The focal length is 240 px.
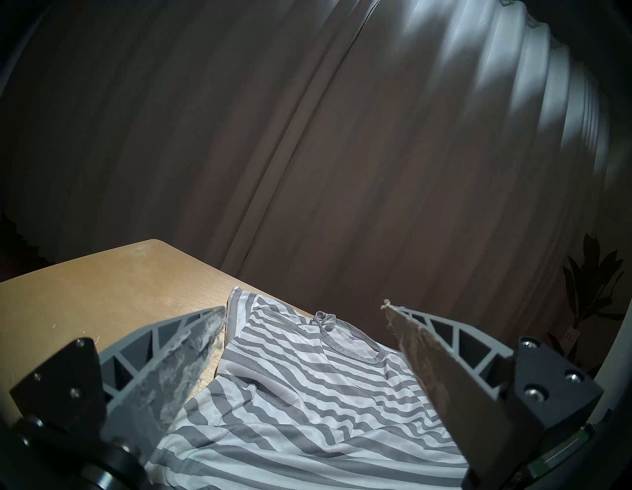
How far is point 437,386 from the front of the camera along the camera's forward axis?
0.238ft

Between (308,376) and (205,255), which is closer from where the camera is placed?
(308,376)

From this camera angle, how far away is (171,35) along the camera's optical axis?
93.2cm

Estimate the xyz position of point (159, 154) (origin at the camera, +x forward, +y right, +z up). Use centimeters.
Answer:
(101.5, -69.3, 40.4)

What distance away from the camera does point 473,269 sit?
3.673ft

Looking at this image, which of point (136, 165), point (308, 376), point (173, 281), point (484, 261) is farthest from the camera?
point (484, 261)

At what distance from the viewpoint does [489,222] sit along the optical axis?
3.568 ft

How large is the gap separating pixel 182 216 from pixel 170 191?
127 millimetres

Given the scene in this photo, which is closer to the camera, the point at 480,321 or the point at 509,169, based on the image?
the point at 509,169

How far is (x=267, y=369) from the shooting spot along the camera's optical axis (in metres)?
0.284

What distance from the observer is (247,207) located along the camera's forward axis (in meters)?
1.053

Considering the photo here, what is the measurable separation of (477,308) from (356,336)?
994 millimetres

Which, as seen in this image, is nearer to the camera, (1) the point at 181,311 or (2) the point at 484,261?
(1) the point at 181,311

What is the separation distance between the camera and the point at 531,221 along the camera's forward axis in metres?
1.079

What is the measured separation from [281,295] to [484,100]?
140.1 centimetres

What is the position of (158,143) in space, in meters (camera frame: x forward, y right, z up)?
(1.008, -0.695, 0.454)

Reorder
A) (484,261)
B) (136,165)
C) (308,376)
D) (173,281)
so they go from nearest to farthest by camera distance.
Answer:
1. (308,376)
2. (173,281)
3. (136,165)
4. (484,261)

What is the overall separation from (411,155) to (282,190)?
0.616 meters

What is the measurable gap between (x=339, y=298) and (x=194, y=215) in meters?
0.781

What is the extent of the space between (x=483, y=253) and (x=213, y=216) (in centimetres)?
130.5

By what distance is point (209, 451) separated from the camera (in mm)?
168

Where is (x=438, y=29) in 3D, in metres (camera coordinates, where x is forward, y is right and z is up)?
(0.984, 0.640, 1.079)

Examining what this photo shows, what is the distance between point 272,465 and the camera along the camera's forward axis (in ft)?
0.598
